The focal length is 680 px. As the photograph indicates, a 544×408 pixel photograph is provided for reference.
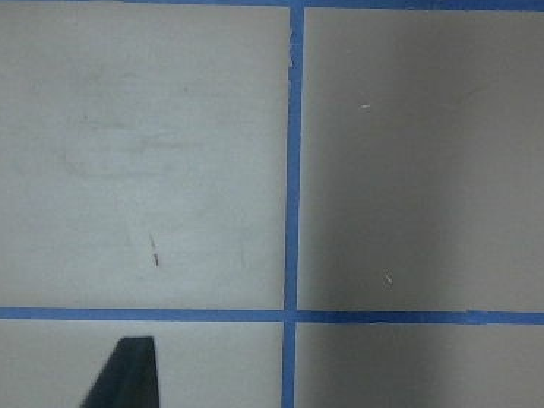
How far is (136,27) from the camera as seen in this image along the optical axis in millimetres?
483

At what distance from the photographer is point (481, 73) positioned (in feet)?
1.578

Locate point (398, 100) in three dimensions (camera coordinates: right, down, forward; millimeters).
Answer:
(91, -75, 488)

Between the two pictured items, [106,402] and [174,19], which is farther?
[174,19]

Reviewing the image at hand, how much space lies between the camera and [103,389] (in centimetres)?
12.3

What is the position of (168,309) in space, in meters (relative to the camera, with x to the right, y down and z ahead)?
(-0.079, 0.081, 0.534)

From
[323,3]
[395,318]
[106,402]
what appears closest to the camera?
[106,402]

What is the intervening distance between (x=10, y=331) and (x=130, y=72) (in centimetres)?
22.3

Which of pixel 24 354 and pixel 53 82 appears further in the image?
pixel 24 354

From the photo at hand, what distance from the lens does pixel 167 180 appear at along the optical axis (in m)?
0.509

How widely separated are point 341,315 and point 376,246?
0.061 m

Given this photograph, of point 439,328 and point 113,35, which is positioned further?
point 439,328

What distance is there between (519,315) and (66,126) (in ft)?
1.214

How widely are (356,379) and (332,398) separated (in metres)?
0.025

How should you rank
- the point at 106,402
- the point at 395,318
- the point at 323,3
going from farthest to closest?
the point at 395,318 → the point at 323,3 → the point at 106,402

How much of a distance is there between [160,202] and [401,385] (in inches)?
9.34

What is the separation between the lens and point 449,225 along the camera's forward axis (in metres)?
0.509

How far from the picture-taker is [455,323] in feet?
1.732

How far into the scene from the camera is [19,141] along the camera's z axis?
506 mm

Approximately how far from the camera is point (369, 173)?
1.646 feet

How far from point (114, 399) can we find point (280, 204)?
393 mm

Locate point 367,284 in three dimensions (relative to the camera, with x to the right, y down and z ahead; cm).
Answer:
(7.3, 6.2, 52.2)

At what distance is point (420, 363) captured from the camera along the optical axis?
537 mm
